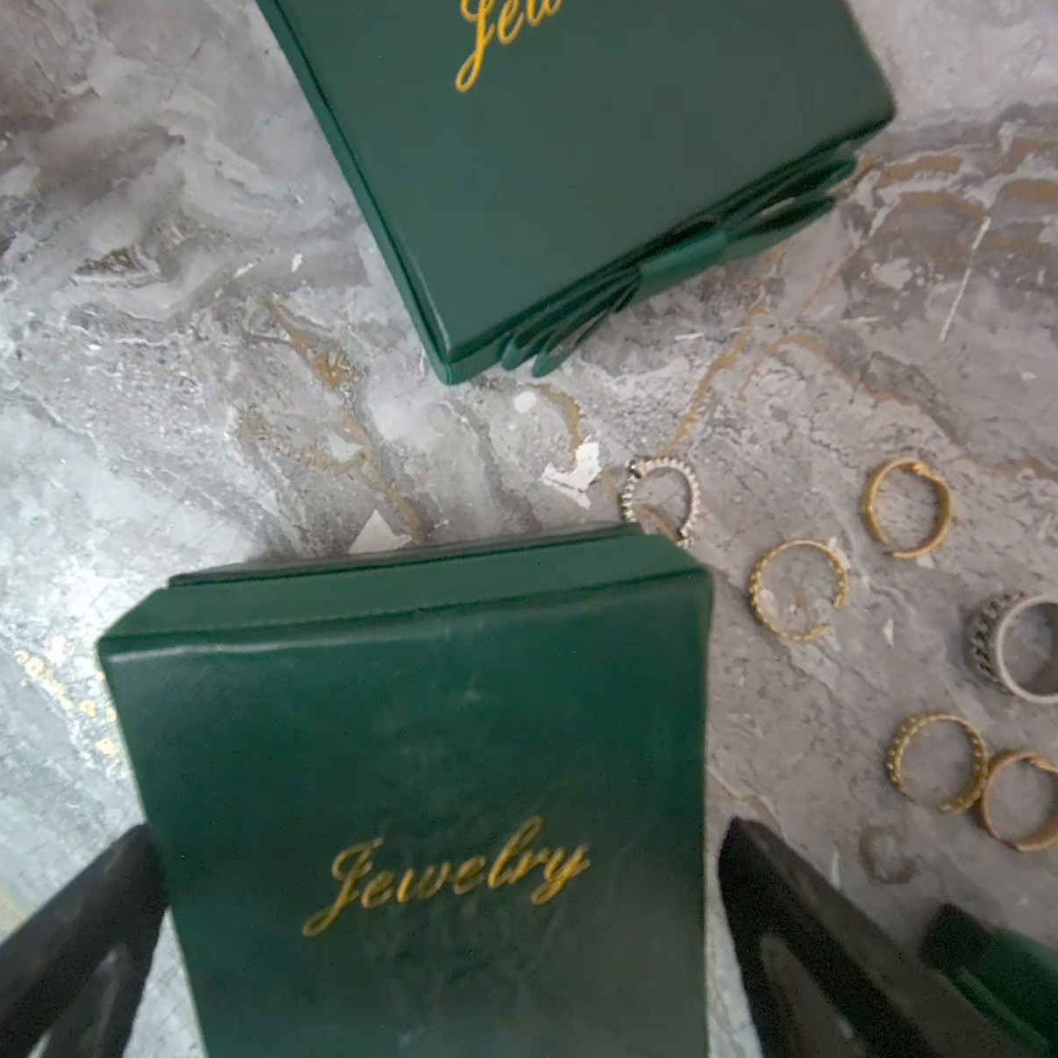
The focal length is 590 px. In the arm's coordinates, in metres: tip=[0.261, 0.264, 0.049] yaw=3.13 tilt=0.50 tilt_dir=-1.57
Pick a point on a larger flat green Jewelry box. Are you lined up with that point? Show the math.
Larger flat green Jewelry box: pixel (575, 165)
Going straight down, the gripper lands at: (454, 859)
Offset right in the image: about 0.020 m
Offset up in the image: about 0.106 m
Image right, in the arm's axes = (cos(yaw), sin(yaw)) = (cos(3.13), sin(3.13)) = (-1.000, 0.012)
Image up, in the arm's axes = (-sin(yaw), cos(yaw)) = (-0.012, -1.000)
Move = offset right * image right + offset up * image up = 0.020 * (-1.000, 0.012) + 0.106 * (-0.012, -1.000) = (-0.021, -0.106) m
New position = tip + move = (0.261, 0.264) + (-0.021, -0.106) = (0.240, 0.158) m
Distance to move = sqrt((-0.021)^2 + (-0.106)^2) = 0.108 m
Lined up (within 0.02 m)? 0.108 >= 0.02, so no
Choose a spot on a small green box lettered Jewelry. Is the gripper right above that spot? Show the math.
Small green box lettered Jewelry: pixel (416, 733)
Going straight down, the gripper lands at: (454, 859)
Offset right in the image: about -0.005 m
Offset up in the image: about 0.023 m
Image right, in the arm's axes = (cos(yaw), sin(yaw)) = (cos(3.13), sin(3.13)) = (-1.000, 0.012)
Image up, in the arm's axes = (-sin(yaw), cos(yaw)) = (-0.012, -1.000)
Move = offset right * image right + offset up * image up = -0.005 * (-1.000, 0.012) + 0.023 * (-0.012, -1.000) = (0.005, -0.023) m
New position = tip + move = (0.261, 0.264) + (0.005, -0.023) = (0.266, 0.241) m
Distance to move = sqrt(0.005^2 + (-0.023)^2) = 0.024 m
Lined up (within 0.02 m)? 0.024 >= 0.02, so no
